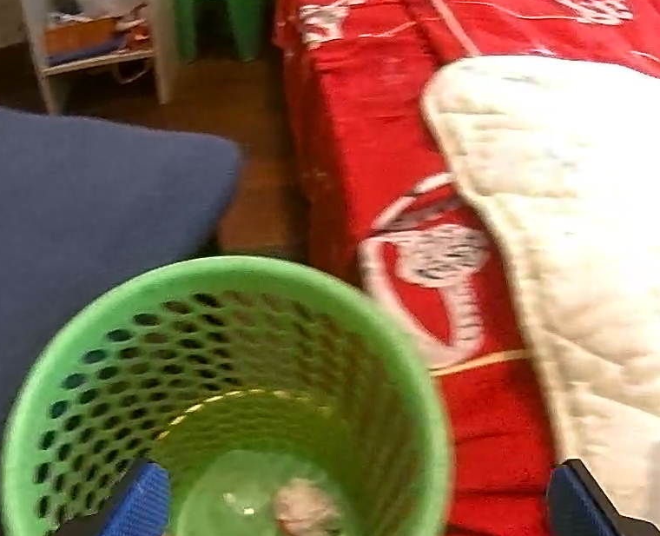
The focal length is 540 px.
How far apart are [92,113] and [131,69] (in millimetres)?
173

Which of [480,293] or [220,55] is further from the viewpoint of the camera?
[220,55]

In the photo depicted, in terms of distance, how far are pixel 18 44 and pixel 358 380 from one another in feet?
6.397

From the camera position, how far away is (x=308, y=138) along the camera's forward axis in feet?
2.399

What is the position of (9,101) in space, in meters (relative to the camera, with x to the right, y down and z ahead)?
(-1.065, -0.576, 1.493)

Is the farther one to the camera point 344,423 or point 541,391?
point 344,423

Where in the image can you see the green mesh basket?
(226,445)

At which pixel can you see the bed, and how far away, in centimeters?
(529,19), 56.2 centimeters

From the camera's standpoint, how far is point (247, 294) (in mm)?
370

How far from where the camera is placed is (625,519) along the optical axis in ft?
0.255

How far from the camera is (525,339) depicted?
270 millimetres

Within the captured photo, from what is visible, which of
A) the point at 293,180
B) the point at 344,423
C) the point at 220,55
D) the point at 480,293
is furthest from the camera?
the point at 220,55

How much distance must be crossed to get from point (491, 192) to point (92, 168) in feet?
1.184

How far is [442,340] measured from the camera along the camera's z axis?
0.328 meters

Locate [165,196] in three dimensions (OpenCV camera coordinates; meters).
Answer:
(-0.143, -0.064, 0.450)

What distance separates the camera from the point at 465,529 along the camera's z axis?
0.243 metres

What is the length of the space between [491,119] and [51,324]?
1.215 feet

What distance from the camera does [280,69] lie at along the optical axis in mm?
1545

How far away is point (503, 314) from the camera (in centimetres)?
31.5
